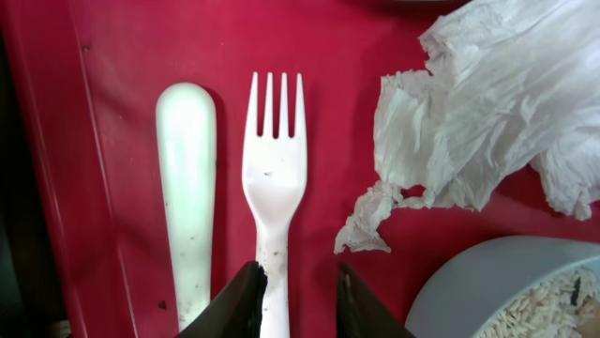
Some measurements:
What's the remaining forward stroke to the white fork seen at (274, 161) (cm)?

3.9 cm.

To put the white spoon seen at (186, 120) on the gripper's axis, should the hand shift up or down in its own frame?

Up.

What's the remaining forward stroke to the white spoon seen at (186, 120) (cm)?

3.5 cm.

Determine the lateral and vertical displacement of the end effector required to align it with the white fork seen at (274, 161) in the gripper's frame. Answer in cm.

Left by 0.9 cm; up by 2.3 cm.

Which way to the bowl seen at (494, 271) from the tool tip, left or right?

Right.

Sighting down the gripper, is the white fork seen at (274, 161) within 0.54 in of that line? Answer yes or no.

No.

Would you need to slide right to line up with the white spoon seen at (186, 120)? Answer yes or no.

No.

